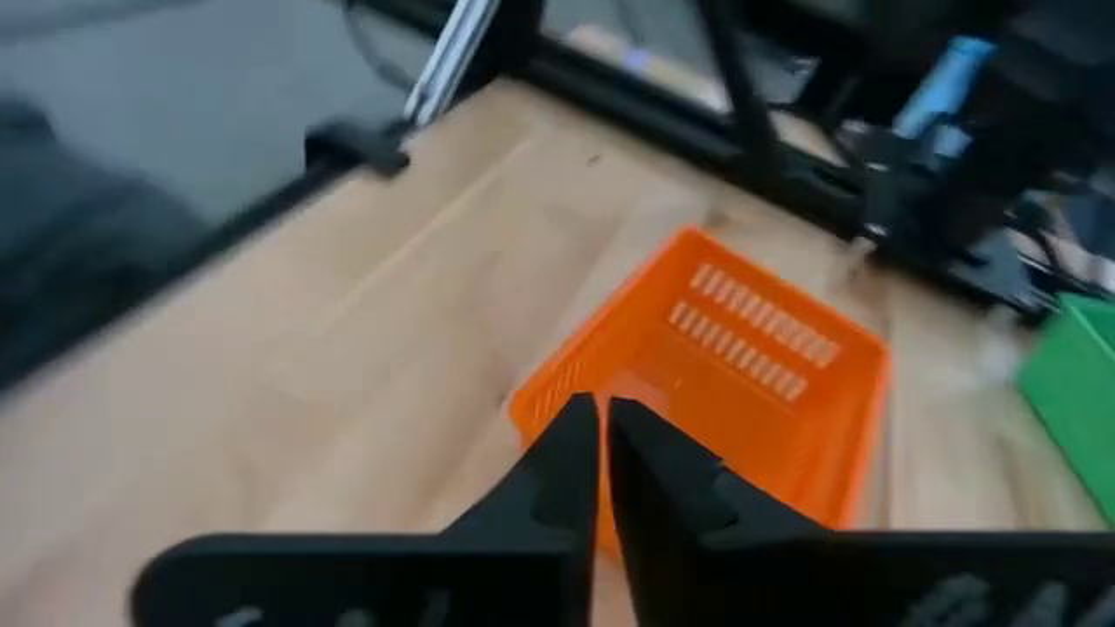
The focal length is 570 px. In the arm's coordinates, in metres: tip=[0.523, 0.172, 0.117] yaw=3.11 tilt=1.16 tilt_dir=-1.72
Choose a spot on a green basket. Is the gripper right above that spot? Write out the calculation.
Green basket: at (1067, 380)
Spot straight below the gripper: (497, 619)
Gap right in the picture ≈ 0.315 m
Gap up in the picture ≈ 0.139 m
Picture right, in the arm's axes = (cos(yaw), sin(yaw)) = (cos(3.11), sin(3.11)) = (-1.000, 0.032)
Picture up, in the arm's axes = (-sin(yaw), cos(yaw)) = (-0.032, -1.000)
Move = gap right × picture right + gap up × picture up = 0.315 × (-1.000, 0.032) + 0.139 × (-0.032, -1.000) = (-0.319, -0.129) m
New position = tip + move = (0.523, 0.172) + (-0.319, -0.129) = (0.204, 0.043) m
Length of the move = √((-0.319)² + (-0.129)²) = 0.344 m
Lined up (within 0.02 m)? 0.344 ≥ 0.02, so no
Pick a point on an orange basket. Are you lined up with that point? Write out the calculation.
Orange basket: at (709, 342)
Spot straight below the gripper: (497, 619)
Gap right in the picture ≈ 0.099 m
Gap up in the picture ≈ 0.135 m
Picture right, in the arm's axes = (cos(yaw), sin(yaw)) = (cos(3.11), sin(3.11)) = (-1.000, 0.032)
Picture up, in the arm's axes = (-sin(yaw), cos(yaw)) = (-0.032, -1.000)
Move = gap right × picture right + gap up × picture up = 0.099 × (-1.000, 0.032) + 0.135 × (-0.032, -1.000) = (-0.103, -0.132) m
New position = tip + move = (0.523, 0.172) + (-0.103, -0.132) = (0.420, 0.040) m
Length of the move = √((-0.103)² + (-0.132)²) = 0.167 m
Lined up (within 0.02 m)? 0.167 ≥ 0.02, so no
